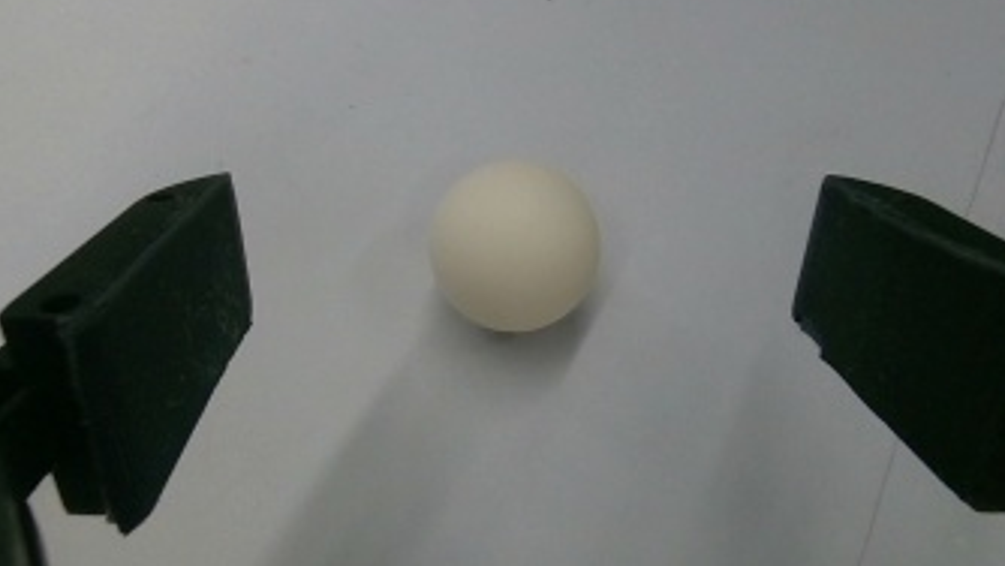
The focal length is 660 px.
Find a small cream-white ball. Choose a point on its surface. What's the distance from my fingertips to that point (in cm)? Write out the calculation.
Where the fingertips would meet: at (509, 236), depth ≈ 10.8 cm
Small cream-white ball: at (516, 242), depth ≈ 13.7 cm
Ahead = object depth - fingertip depth = 13.7 - 10.8 = 2.9 cm
Right of the fingertips ≈ 0.3 cm
Down from the fingertips ≈ 0.0 cm
Total distance = √(ahead² + right² + down²) = √(2.9² + 0.3² + 0.0²) = 2.9 cm
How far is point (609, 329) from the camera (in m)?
0.169
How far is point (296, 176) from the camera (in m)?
0.185
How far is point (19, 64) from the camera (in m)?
0.198
